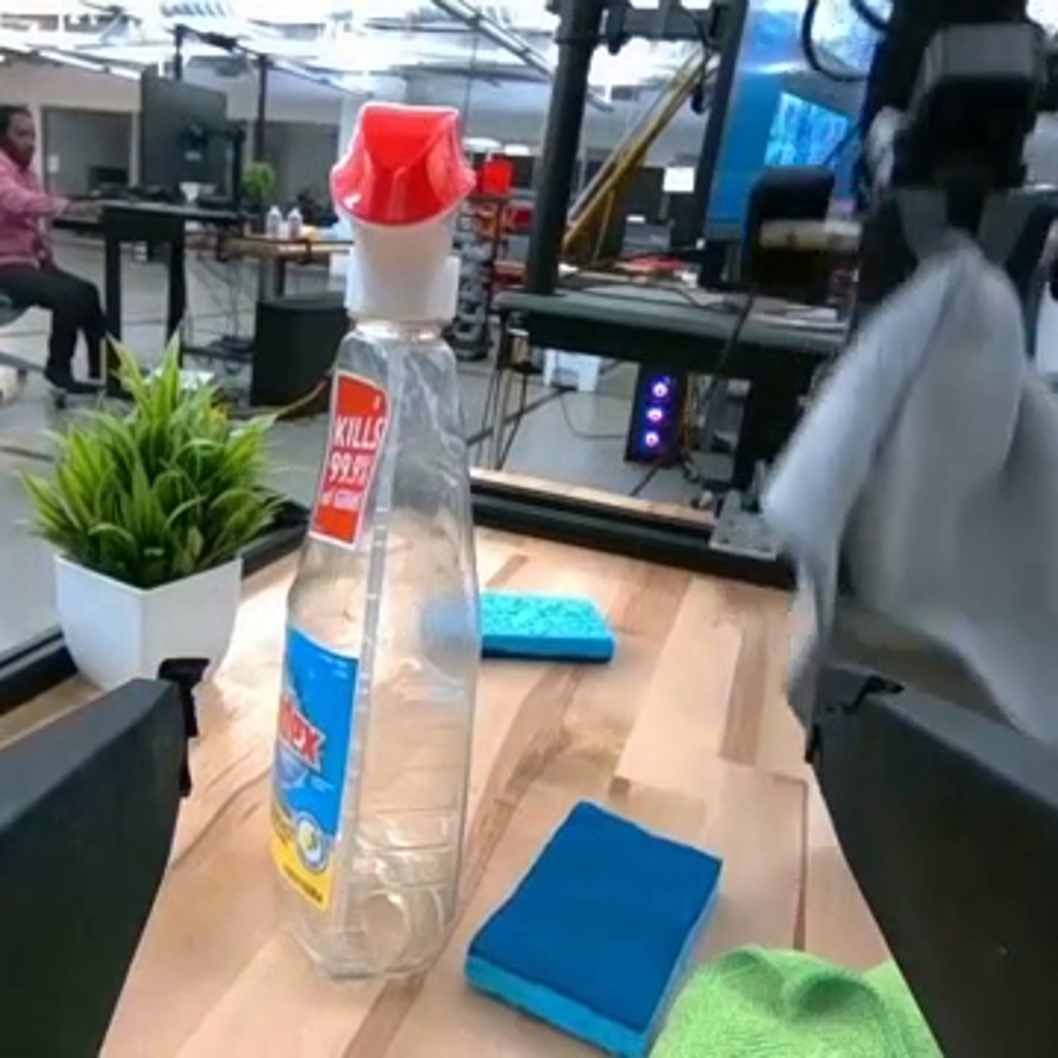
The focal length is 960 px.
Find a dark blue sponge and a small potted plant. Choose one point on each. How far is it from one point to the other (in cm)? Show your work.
Dark blue sponge: pixel (583, 941), depth ~ 32.0 cm
Small potted plant: pixel (154, 504), depth ~ 43.1 cm
Offset across the image ~ 23.2 cm
Depth offset = 43.1 - 32.0 = 11.1 cm
Straight-line distance = sqrt(offset across the image**2 + depth offset**2) = sqrt(23.2**2 + 11.1**2) = 25.7 cm
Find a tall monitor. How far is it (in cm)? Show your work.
Location: (186, 130)
Edges: (185, 83), (185, 183)
Span in pixels = 183 - 83 = 100 px
Physical span ~ 39.6 cm
Distance from the camera = focal length * physical span / span in pixels = 960 * 39.6 / 100 = 380.2 cm
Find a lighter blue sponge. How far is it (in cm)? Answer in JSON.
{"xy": [539, 627], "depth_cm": 56.5}
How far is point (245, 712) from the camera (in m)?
0.472
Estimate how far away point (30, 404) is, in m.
4.394
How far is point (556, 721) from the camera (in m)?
0.495
